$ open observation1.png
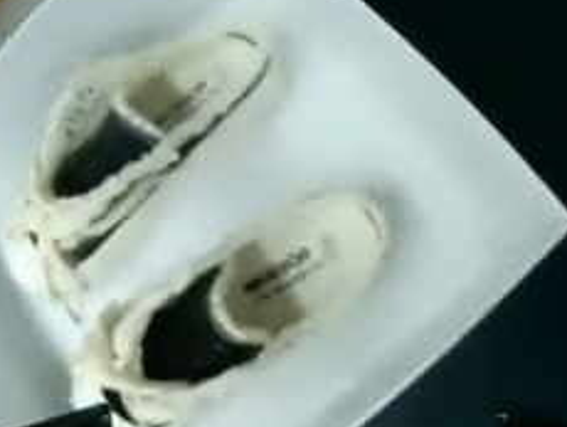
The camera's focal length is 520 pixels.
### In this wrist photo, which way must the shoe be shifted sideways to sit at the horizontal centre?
right

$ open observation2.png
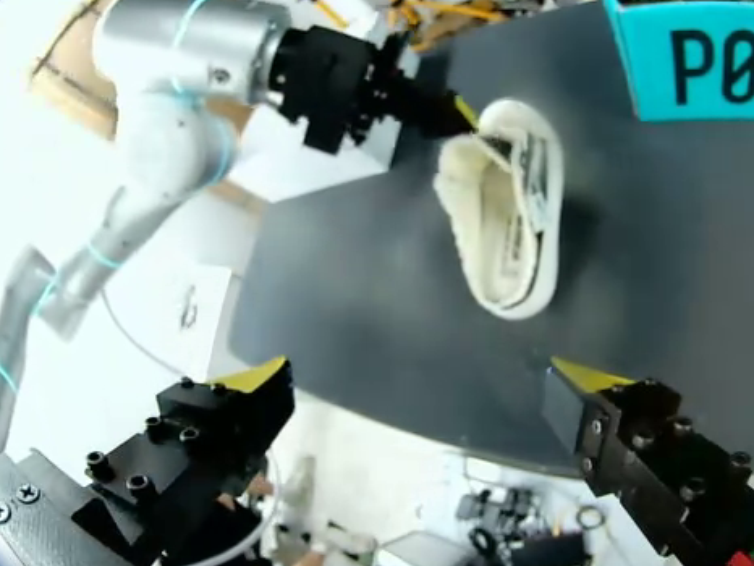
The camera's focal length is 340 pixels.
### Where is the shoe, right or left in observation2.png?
right

